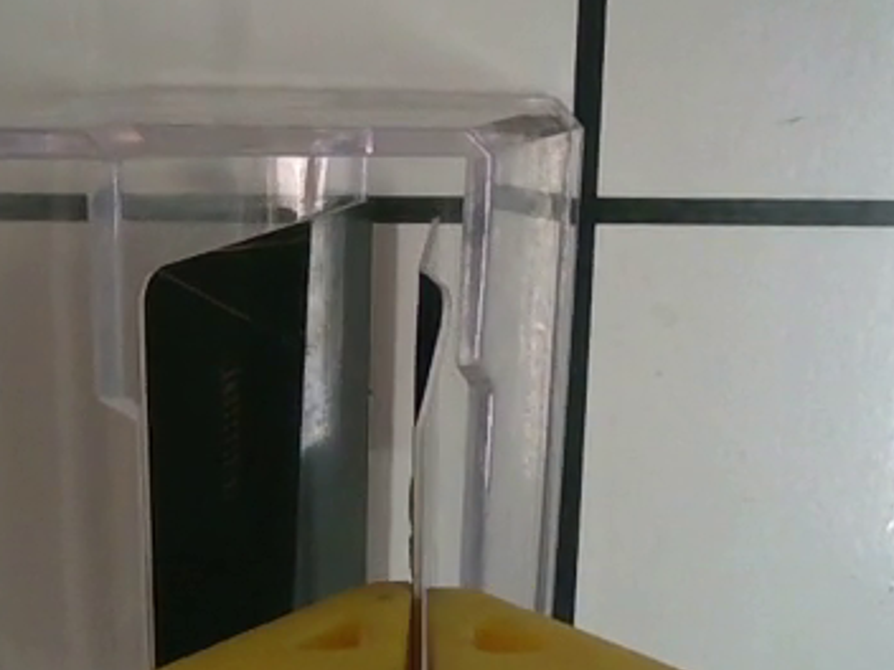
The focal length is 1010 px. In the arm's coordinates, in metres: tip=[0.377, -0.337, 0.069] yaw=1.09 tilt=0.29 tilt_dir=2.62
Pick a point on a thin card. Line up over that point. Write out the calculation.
Thin card: at (415, 417)
Spot straight below the gripper: (410, 438)
Offset right in the picture ≈ 0.001 m
Offset up in the picture ≈ 0.004 m
Picture right, in the arm's axes = (cos(yaw), sin(yaw)) = (cos(1.09), sin(1.09)) = (0.462, 0.887)
Picture up, in the arm's axes = (-sin(yaw), cos(yaw)) = (-0.887, 0.462)
Move = offset right × picture right + offset up × picture up = 0.001 × (0.462, 0.887) + 0.004 × (-0.887, 0.462) = (-0.003, 0.003) m
Target = tip + move = (0.377, -0.337) + (-0.003, 0.003) = (0.374, -0.334) m
Length of the move = √((-0.003)² + 0.003²) = 0.004 m
Lined up to begin with (within 0.02 m)? 0.004 < 0.02, so yes
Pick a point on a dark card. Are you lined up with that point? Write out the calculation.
Dark card: at (245, 442)
Spot straight below the gripper: (410, 438)
Offset right in the picture ≈ -0.017 m
Offset up in the picture ≈ 0.014 m
Picture right, in the arm's axes = (cos(yaw), sin(yaw)) = (cos(1.09), sin(1.09)) = (0.462, 0.887)
Picture up, in the arm's axes = (-sin(yaw), cos(yaw)) = (-0.887, 0.462)
Move = offset right × picture right + offset up × picture up = -0.017 × (0.462, 0.887) + 0.014 × (-0.887, 0.462) = (-0.020, -0.009) m
Target = tip + move = (0.377, -0.337) + (-0.020, -0.009) = (0.357, -0.346) m
Length of the move = √((-0.020)² + (-0.009)²) = 0.022 m
Lined up (within 0.02 m)? 0.022 ≥ 0.02, so no
